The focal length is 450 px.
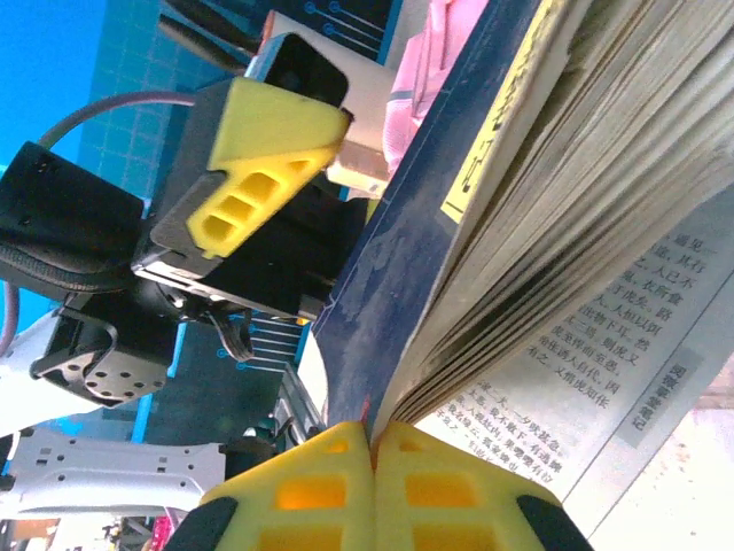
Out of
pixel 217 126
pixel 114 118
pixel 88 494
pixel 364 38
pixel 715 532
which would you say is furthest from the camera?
pixel 364 38

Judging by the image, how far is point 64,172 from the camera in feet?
0.694

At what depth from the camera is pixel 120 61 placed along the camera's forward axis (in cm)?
66.8

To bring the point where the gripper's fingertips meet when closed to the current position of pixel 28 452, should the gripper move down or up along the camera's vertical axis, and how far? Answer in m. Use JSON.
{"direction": "down", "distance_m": 0.125}

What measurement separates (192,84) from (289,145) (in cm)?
69.3

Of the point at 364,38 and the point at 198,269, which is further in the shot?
the point at 364,38

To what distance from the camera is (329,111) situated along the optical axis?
0.132m

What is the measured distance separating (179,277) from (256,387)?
738 mm

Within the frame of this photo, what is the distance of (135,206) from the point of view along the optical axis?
23.5 centimetres

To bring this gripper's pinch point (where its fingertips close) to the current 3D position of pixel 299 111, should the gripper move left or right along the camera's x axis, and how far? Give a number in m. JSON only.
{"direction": "left", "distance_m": 0.022}

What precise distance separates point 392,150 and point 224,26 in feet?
0.873

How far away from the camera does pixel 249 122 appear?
130 mm

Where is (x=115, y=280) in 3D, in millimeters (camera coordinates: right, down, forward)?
(-130, 0, 228)

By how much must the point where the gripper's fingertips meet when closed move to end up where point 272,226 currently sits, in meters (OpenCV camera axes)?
(-0.045, -0.059, 0.110)

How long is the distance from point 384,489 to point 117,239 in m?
0.208

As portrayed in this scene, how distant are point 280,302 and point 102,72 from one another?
66.9cm

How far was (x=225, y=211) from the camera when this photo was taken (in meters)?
0.141

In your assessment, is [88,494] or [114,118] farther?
[114,118]

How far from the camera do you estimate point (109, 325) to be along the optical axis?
0.249 metres

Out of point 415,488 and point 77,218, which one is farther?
point 77,218

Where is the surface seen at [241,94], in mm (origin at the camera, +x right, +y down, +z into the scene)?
(-38, -55, 134)

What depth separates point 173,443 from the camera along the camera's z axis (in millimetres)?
820

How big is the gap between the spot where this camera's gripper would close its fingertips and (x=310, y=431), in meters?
0.625

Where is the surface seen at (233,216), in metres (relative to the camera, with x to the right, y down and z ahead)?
(-0.043, -0.020, 0.143)

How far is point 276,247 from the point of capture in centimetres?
20.4

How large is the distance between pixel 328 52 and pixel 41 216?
1.462 feet

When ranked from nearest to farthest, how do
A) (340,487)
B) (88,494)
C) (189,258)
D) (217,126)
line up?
(340,487)
(217,126)
(189,258)
(88,494)
